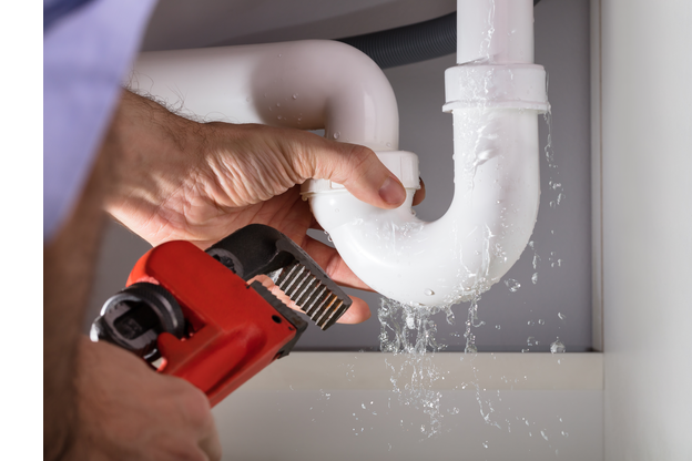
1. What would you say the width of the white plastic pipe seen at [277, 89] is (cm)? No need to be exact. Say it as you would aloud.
Five centimetres
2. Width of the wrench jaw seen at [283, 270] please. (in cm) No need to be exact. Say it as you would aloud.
Two centimetres
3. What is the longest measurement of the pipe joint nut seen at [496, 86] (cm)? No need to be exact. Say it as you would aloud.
Five centimetres
